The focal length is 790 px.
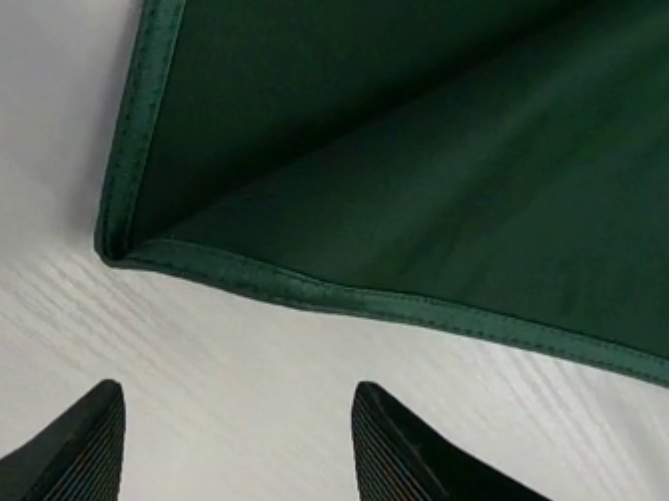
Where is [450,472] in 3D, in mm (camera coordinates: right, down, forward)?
(15, 28, 100)

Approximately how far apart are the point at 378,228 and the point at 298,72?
0.134 ft

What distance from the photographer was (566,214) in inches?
8.04

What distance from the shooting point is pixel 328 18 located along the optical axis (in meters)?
0.168

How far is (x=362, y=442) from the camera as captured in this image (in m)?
0.141

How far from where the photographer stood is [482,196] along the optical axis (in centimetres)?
19.5

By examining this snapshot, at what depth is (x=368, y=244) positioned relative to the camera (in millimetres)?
188

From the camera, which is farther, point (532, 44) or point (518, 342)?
point (518, 342)

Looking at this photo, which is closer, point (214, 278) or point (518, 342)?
point (214, 278)

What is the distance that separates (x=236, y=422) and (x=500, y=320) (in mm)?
74

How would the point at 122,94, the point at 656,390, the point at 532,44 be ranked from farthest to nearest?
the point at 656,390 > the point at 532,44 > the point at 122,94

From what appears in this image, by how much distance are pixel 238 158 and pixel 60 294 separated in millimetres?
52

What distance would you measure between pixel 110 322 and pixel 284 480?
0.241 ft

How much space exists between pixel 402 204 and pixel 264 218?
0.034 meters

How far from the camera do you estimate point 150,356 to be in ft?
0.627

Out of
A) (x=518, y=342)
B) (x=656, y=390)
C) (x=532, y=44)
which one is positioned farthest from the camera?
(x=656, y=390)

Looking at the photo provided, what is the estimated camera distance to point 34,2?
0.495ft

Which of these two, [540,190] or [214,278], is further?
[540,190]

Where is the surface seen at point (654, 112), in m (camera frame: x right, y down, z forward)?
(0.077, -0.033, 0.202)

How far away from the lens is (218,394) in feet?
0.665

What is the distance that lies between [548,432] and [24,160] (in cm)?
17.4

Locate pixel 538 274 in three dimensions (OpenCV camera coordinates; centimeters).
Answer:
(5.2, 0.7, 20.8)

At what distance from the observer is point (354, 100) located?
17.8cm
